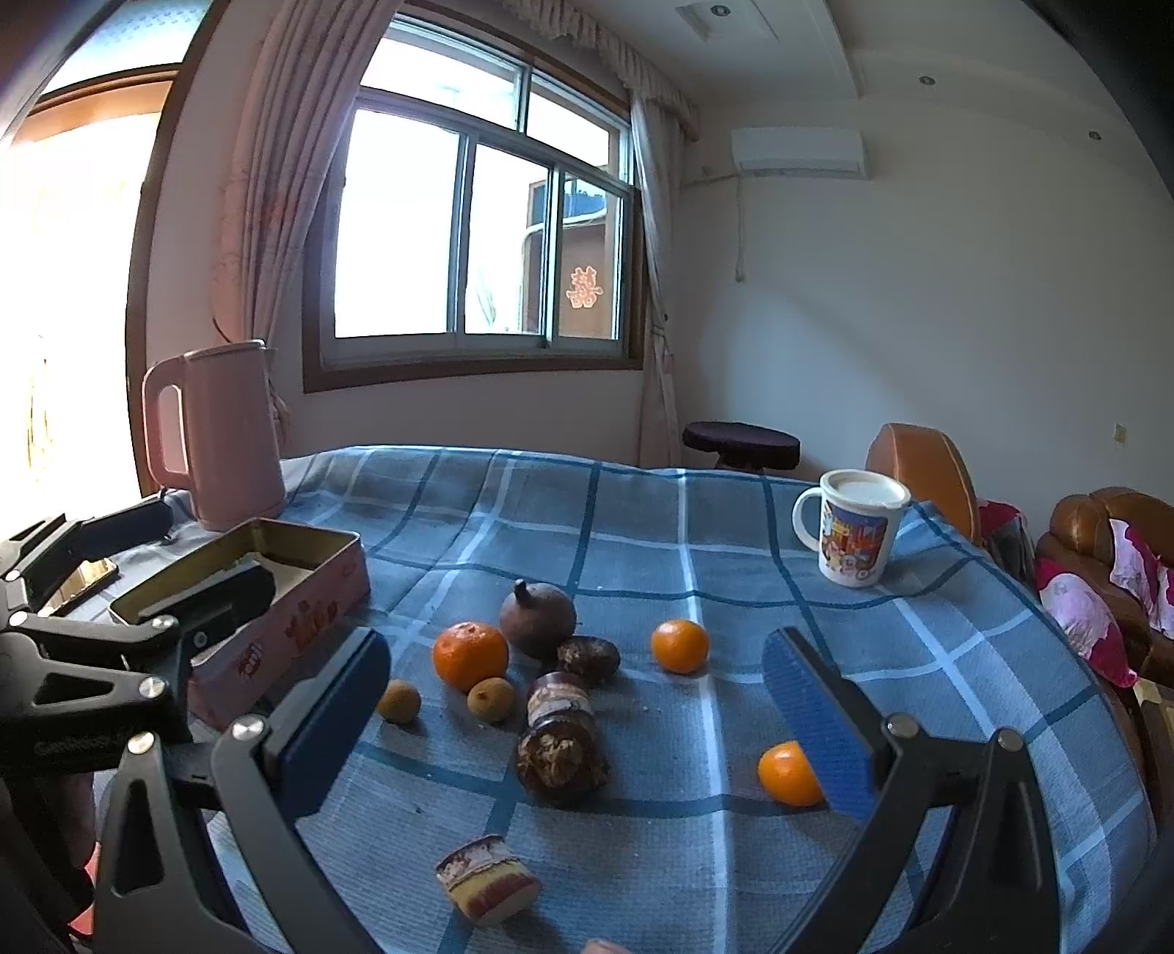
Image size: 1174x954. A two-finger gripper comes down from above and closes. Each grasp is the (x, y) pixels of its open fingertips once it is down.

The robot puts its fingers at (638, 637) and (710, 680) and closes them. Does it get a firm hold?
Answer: Yes

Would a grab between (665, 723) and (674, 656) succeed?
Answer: No

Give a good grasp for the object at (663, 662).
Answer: [[639, 629], [721, 682]]

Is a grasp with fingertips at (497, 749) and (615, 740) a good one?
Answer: Yes

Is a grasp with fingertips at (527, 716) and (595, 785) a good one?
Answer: No

